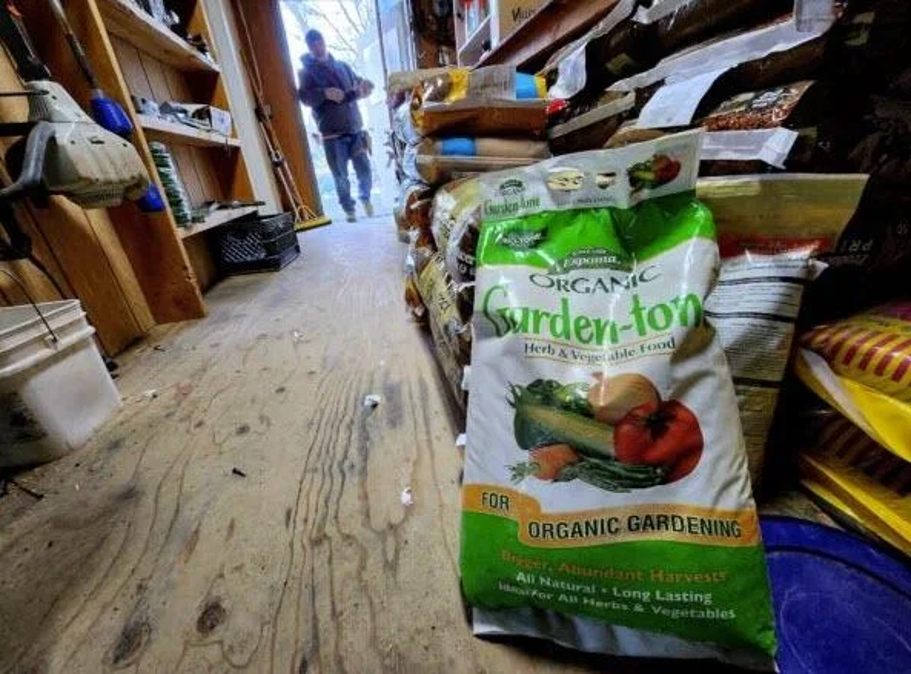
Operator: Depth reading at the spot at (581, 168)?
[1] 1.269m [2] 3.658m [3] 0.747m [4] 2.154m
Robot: 3
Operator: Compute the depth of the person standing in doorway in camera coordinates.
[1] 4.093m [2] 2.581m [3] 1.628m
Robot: 1
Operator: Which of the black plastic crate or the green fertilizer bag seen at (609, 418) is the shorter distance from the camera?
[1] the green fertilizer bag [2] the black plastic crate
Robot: 1
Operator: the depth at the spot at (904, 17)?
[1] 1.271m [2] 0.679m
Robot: 2
